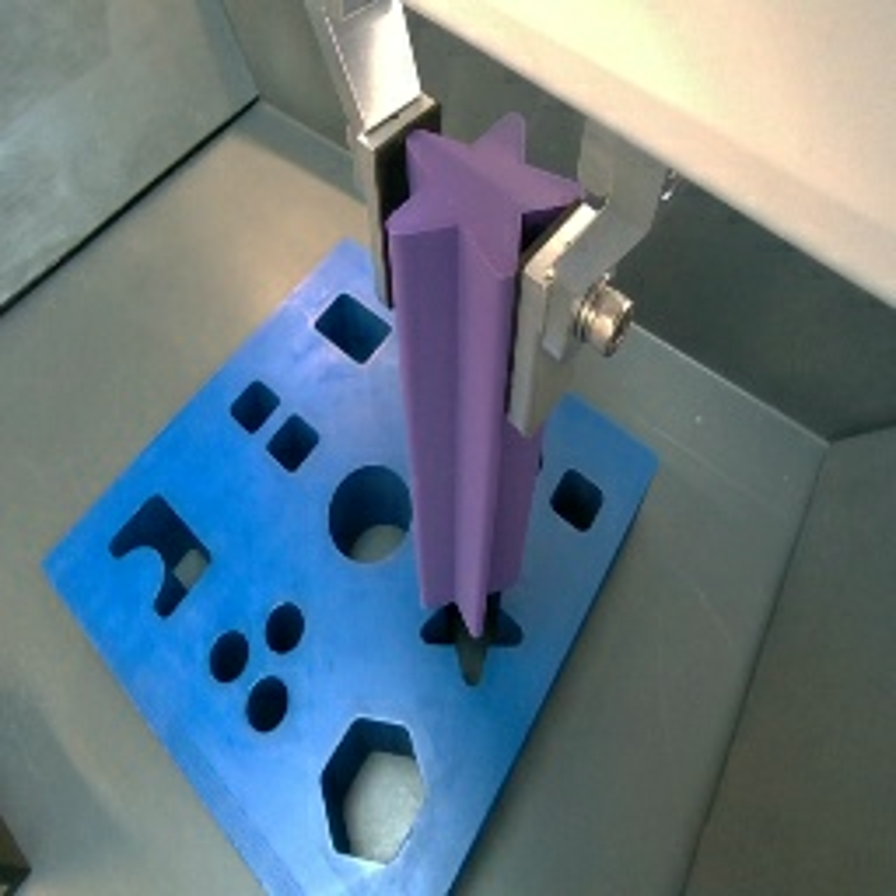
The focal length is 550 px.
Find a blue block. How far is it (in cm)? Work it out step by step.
Pixel: (253, 502)
Edge pixels: (147, 452), (535, 722)
Size in pixels = √((535 − 147)² + (722 − 452)²) = 473 px
Physical size ≈ 22.7 cm
Distance = focal length × physical size / size in pixels = 550 × 22.7 / 473 = 26.4 cm
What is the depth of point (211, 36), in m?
0.504
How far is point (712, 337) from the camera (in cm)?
36.0
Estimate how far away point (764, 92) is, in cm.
6.6
